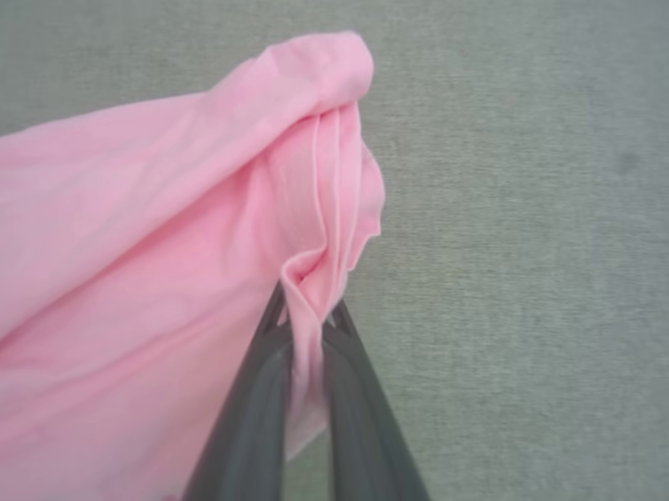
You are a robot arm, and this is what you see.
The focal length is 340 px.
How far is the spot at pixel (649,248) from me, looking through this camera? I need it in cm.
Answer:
Approximately 14.9 centimetres.
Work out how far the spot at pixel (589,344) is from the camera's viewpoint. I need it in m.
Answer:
0.138 metres or so.
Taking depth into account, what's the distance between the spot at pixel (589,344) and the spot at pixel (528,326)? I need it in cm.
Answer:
Best guess: 2.4 centimetres.
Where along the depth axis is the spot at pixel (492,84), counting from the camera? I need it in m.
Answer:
Roughly 0.157 metres.
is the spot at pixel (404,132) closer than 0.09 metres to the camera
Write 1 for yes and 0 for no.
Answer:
0
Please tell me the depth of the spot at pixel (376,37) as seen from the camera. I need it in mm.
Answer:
158 millimetres, roughly.
